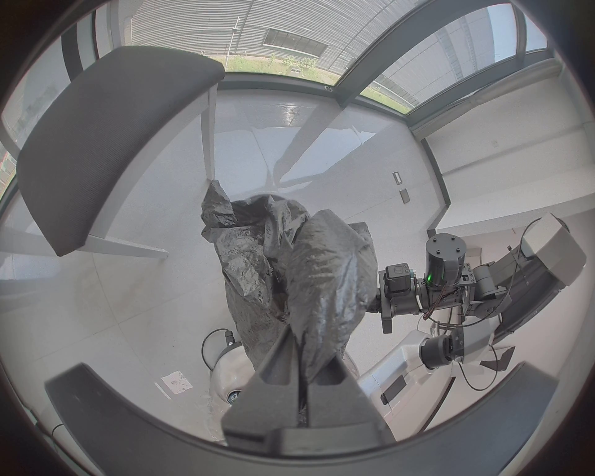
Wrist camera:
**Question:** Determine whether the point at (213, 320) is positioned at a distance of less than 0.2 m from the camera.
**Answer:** Nope

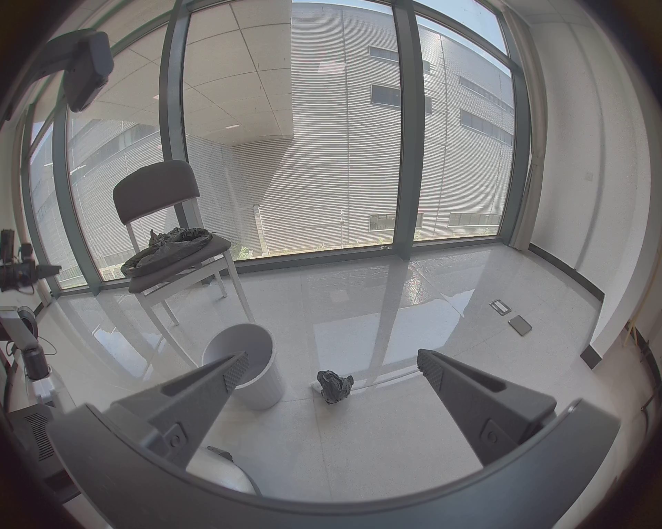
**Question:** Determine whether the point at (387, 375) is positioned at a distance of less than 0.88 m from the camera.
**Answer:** Yep

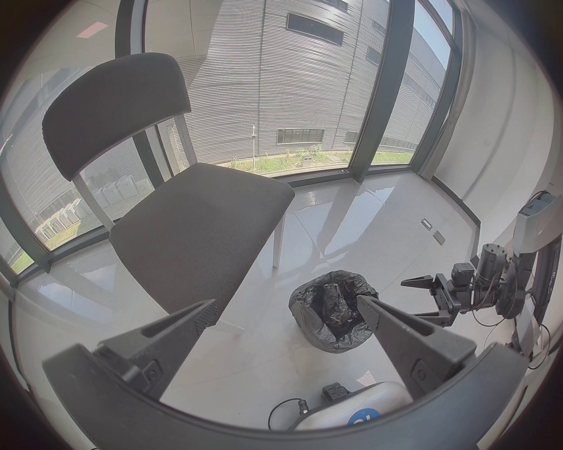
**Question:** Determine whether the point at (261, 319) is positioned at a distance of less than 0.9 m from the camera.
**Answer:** Yep

